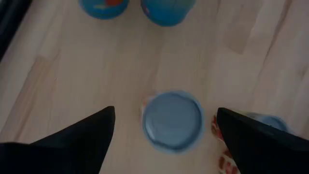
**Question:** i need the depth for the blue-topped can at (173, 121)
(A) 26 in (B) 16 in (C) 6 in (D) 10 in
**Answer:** C

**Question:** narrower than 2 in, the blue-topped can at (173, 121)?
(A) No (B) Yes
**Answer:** A

